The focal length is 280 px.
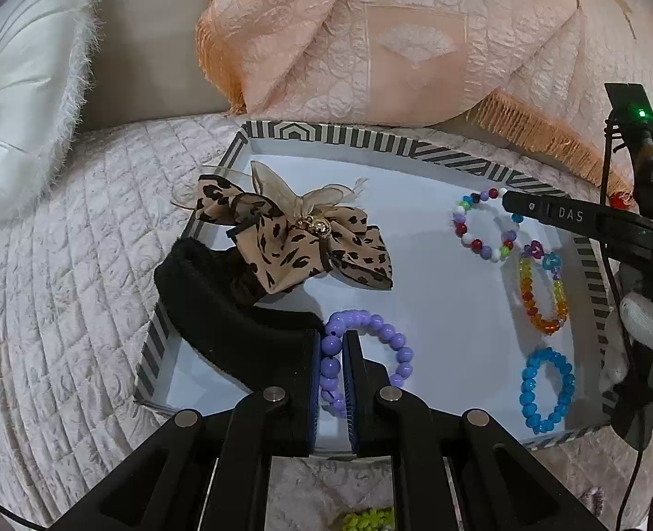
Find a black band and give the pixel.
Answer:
(236, 321)

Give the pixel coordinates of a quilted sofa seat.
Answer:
(56,294)

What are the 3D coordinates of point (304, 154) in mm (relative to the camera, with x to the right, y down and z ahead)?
(-20, -99, 239)

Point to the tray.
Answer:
(425, 266)

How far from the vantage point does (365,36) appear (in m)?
0.214

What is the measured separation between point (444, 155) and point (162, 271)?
0.228 metres

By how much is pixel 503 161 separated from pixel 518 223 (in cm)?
10.9

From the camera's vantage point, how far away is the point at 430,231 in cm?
21.1

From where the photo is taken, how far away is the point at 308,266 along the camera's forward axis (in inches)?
3.93

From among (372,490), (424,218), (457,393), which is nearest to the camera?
(372,490)

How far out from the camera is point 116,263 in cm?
18.9

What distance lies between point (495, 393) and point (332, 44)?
335 mm

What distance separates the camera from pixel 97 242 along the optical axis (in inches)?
7.77

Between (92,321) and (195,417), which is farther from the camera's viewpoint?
(92,321)

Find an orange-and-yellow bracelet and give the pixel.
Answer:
(543, 289)

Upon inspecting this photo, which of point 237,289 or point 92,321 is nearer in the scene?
point 237,289

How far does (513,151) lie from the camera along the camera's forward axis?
29.1 cm

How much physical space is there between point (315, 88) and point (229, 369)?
0.277 metres

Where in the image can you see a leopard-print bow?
(300, 243)

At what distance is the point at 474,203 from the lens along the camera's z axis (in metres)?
0.228

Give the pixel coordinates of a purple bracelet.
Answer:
(370, 354)

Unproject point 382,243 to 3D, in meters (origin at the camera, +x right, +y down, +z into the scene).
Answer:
(0.039, -0.015, 0.197)

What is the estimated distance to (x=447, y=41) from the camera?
0.192m
